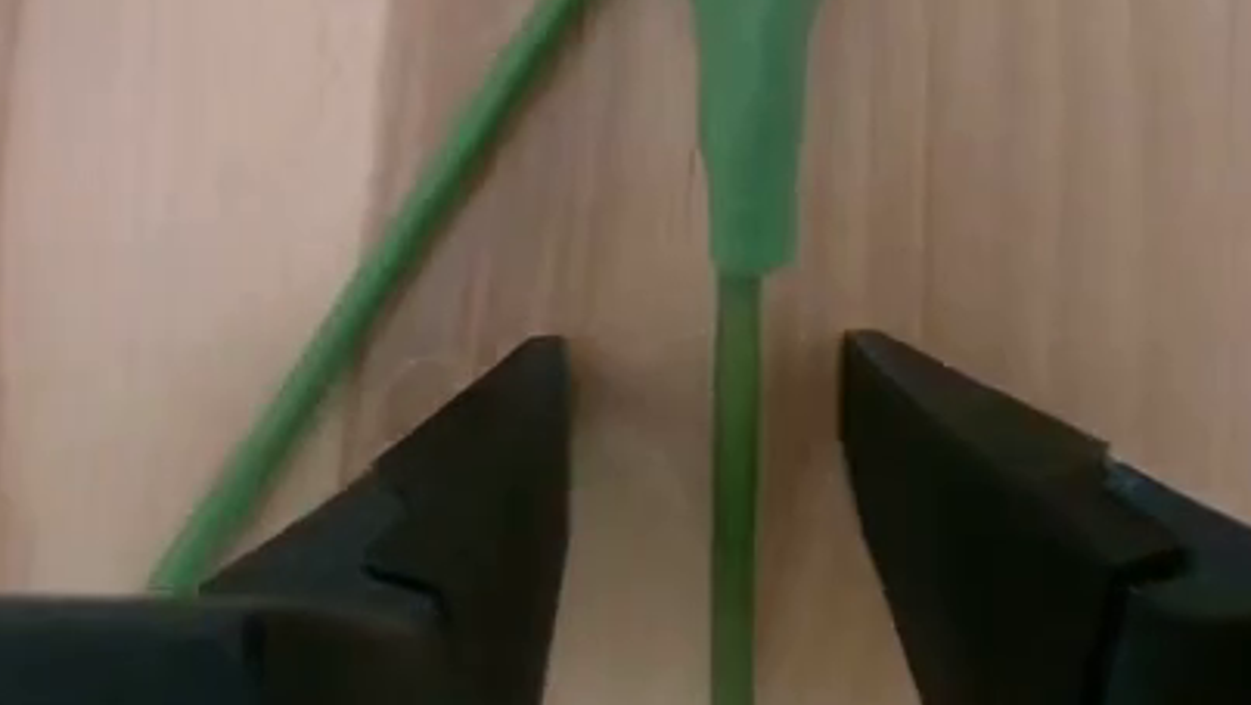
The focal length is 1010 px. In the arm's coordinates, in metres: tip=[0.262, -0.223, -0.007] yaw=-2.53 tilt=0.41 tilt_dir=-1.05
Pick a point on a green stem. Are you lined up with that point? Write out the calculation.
Green stem: at (734, 486)
Where the gripper would land: (689, 383)
Error right in the picture ≈ 0.005 m
Error up in the picture ≈ -0.012 m
Picture right, in the arm's axes = (cos(yaw), sin(yaw)) = (cos(-2.53), sin(-2.53)) = (-0.819, -0.574)
Picture up, in the arm's axes = (-sin(yaw), cos(yaw)) = (0.574, -0.819)
Move = error right * picture right + error up * picture up = 0.005 * (-0.819, -0.574) + (-0.012) * (0.574, -0.819) = (-0.011, 0.007) m
Goal = tip + move = (0.262, -0.223) + (-0.011, 0.007) = (0.251, -0.216) m
Length of the move = sqrt((-0.011)^2 + 0.007^2) = 0.013 m
Lined up (within 0.02 m)? 0.013 < 0.02, so yes
